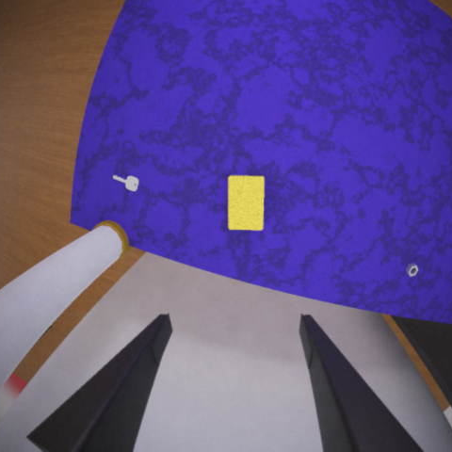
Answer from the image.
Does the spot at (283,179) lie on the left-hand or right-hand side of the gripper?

Right, that's it.

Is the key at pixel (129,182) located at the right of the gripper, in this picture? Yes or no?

no

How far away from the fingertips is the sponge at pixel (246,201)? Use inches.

11.8 in, roughly.

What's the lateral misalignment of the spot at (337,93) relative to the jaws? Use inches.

About 6.5 in to the right.

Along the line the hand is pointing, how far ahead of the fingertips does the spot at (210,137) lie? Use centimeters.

The spot at (210,137): 32.5 cm.

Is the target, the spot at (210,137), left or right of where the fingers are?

That's left.

